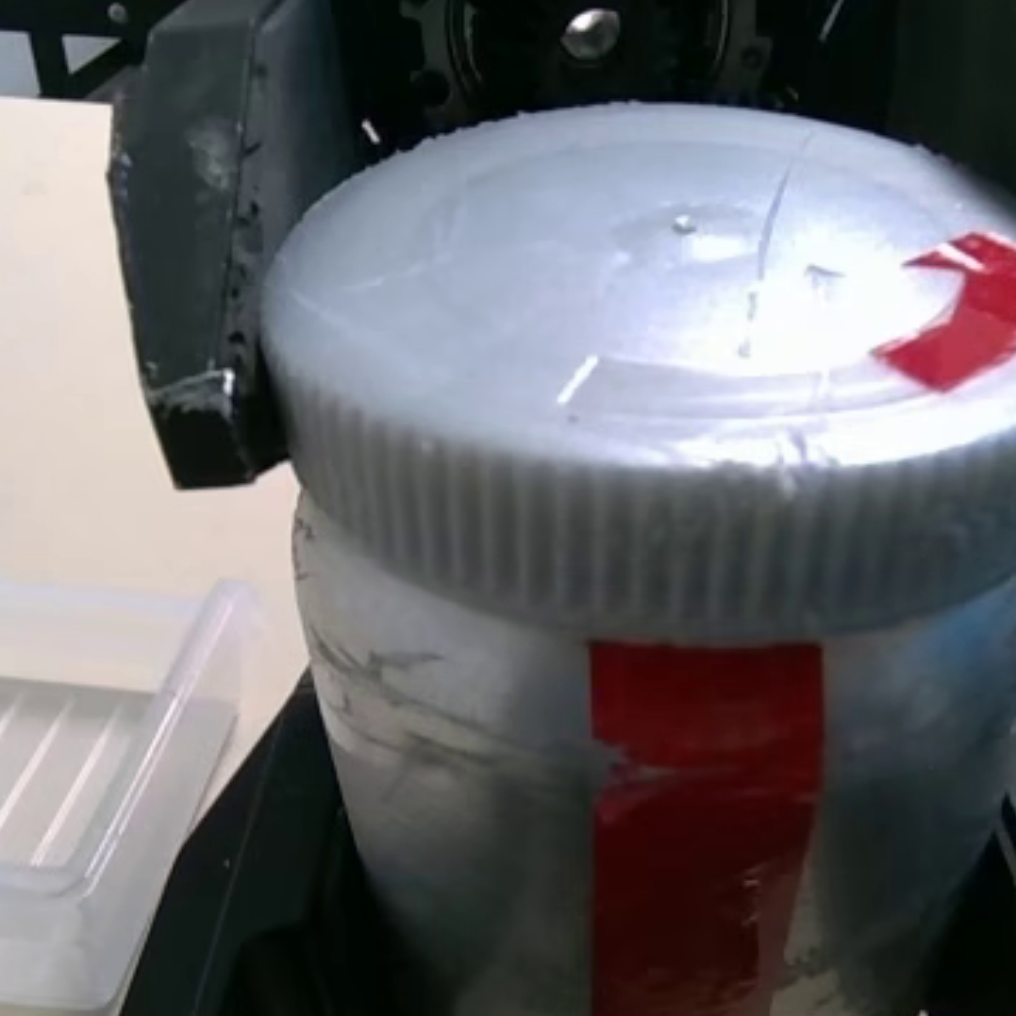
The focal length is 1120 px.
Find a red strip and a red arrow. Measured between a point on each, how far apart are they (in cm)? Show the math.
Red strip: pixel (706, 807), depth ≈ 6.6 cm
Red arrow: pixel (989, 321), depth ≈ 6.2 cm
Gap in the image plane ≈ 3.2 cm
Depth gap = 6.6 - 6.2 = 0.4 cm
Straight-line distance = √(gap in the image plane² + depth gap²) = √(3.2² + 0.4²) = 3.2 cm
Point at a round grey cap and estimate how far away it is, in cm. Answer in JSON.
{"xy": [680, 374], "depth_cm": 5.9}
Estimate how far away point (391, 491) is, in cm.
6.1
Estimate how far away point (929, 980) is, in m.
0.091
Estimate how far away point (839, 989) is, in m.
0.081
